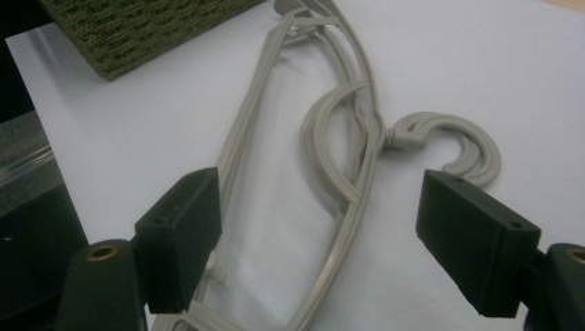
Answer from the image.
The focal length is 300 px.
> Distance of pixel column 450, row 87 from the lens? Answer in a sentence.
In this image, the depth of pixel column 450, row 87 is roughly 0.269 metres.
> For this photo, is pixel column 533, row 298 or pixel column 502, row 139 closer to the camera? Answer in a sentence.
Looking at pixel column 533, row 298 and pixel column 502, row 139, the camera sits closer to pixel column 533, row 298.
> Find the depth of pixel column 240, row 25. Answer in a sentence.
The camera sees pixel column 240, row 25 at a depth of 0.365 metres.
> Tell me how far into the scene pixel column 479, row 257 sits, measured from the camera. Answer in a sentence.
The range from the camera to pixel column 479, row 257 is 0.075 metres.
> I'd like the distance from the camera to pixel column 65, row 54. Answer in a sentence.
The z-distance from the camera to pixel column 65, row 54 is 0.362 metres.
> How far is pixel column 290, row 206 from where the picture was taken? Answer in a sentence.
The distance from the camera to pixel column 290, row 206 is 0.215 metres.
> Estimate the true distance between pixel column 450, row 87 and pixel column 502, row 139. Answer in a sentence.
The straight-line distance between pixel column 450, row 87 and pixel column 502, row 139 is 0.067 metres.
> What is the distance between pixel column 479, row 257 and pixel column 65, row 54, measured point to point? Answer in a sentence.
The actual distance between pixel column 479, row 257 and pixel column 65, row 54 is close to 0.460 metres.
